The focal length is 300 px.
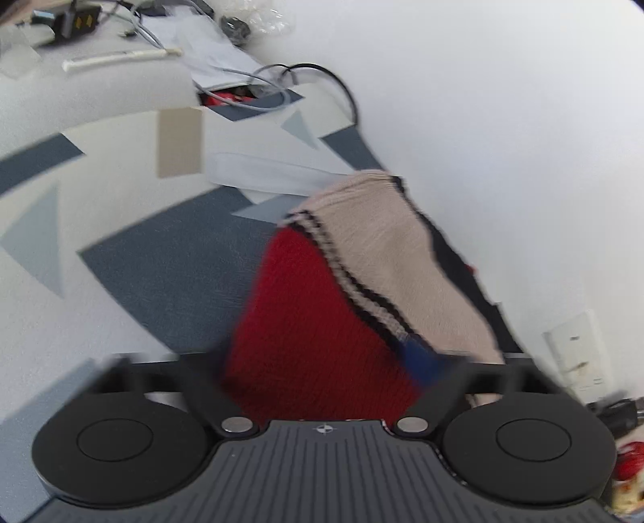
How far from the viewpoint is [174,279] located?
0.538 feet

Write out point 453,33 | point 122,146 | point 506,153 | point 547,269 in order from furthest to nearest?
point 547,269
point 506,153
point 453,33
point 122,146

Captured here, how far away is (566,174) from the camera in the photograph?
30.2cm

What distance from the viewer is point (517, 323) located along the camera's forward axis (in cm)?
44.5

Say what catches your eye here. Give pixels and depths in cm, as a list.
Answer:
- wall (503, 121): 31.2 cm

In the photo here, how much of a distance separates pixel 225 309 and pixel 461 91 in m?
0.38

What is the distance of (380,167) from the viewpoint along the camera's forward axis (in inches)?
15.91

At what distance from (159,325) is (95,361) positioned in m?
0.04

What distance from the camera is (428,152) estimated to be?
15.05 inches

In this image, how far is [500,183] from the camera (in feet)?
1.17

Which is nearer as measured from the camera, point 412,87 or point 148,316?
point 148,316

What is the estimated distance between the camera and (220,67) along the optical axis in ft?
0.98

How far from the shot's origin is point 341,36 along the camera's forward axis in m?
0.34

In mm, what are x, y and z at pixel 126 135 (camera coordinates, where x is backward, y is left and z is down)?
(-171, 144, -96)

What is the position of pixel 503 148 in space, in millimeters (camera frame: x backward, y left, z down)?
(-332, -245, -160)

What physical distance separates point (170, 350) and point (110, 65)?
0.765 ft

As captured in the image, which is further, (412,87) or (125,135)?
(412,87)

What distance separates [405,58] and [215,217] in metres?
0.33
